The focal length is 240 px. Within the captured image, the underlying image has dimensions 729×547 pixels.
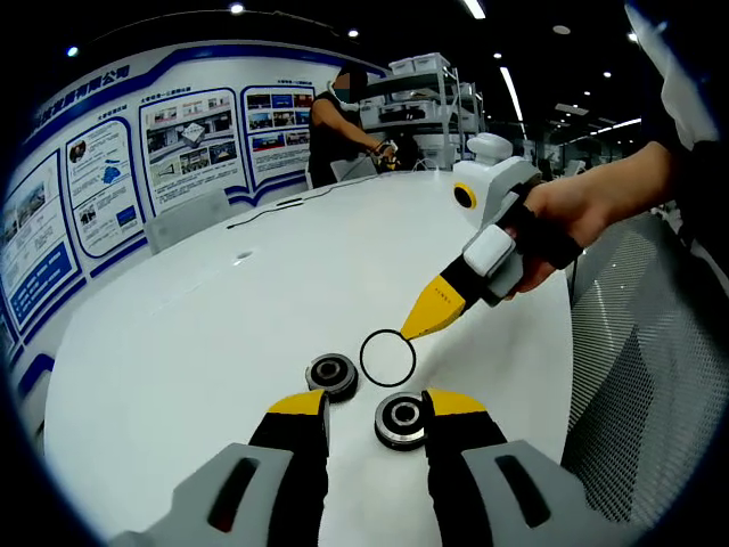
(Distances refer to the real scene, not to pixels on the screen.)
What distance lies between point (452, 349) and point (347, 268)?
0.710ft

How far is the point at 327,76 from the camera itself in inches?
84.40

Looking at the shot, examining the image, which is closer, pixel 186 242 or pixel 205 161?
pixel 186 242

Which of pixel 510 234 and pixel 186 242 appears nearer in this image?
pixel 510 234

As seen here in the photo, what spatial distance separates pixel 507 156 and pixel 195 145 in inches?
88.75

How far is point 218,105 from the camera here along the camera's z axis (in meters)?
1.377

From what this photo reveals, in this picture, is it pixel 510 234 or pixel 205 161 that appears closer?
pixel 510 234

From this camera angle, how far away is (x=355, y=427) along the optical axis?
15.5 centimetres

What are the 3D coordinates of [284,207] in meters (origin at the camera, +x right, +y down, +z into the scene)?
(-0.356, -0.289, 0.901)

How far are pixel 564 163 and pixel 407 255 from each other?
709.5 cm

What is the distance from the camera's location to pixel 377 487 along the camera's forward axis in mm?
112

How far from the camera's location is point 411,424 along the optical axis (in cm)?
13.6

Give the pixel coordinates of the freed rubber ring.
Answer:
[365, 358]

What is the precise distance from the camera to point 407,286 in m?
0.315

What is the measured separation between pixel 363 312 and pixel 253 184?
2.289 metres

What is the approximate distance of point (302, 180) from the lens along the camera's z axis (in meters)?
2.449

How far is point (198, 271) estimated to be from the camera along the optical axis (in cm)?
44.9

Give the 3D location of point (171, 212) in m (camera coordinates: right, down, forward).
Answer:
(-0.831, -0.277, 0.713)
